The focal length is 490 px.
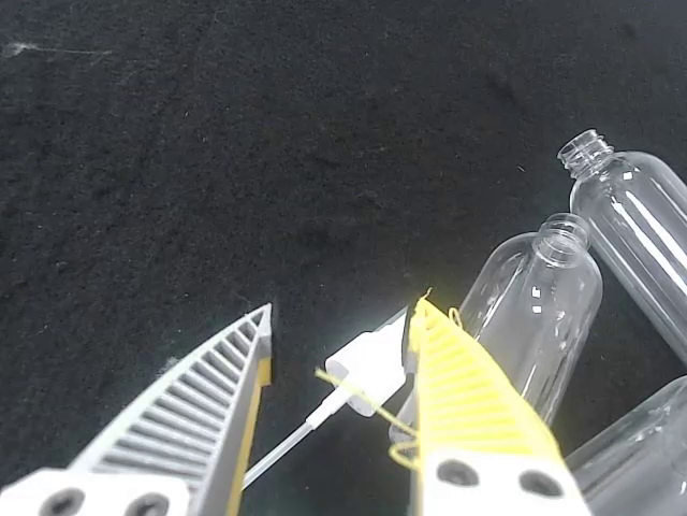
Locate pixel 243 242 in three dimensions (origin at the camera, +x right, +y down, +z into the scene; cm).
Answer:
(-3.6, -0.4, 20.0)

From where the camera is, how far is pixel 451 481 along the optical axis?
80mm

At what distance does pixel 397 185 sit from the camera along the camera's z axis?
0.224m

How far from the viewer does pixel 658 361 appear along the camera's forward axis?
20.2cm

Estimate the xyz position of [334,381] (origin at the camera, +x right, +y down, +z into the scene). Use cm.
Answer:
(0.2, 4.7, 17.8)

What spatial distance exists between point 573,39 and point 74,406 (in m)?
0.321

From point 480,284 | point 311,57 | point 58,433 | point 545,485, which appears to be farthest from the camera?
point 311,57

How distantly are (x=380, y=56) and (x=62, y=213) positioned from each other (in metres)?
0.173

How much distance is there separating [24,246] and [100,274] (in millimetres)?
31

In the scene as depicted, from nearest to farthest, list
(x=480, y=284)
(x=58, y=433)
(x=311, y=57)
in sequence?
(x=58, y=433) → (x=480, y=284) → (x=311, y=57)

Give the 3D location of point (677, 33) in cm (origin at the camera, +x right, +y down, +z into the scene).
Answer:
(22.9, -14.3, 31.9)

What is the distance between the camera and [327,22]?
269mm

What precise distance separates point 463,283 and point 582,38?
19.5 cm

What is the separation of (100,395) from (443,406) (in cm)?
12.0

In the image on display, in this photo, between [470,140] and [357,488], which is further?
[470,140]

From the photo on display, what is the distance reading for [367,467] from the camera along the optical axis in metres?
0.167

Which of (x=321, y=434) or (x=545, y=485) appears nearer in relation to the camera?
(x=545, y=485)

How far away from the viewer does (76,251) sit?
0.617 feet

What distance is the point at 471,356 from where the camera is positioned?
0.114m

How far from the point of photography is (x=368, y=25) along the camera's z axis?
0.901 feet

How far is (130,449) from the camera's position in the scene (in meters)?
0.079

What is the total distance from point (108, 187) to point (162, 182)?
0.84 inches
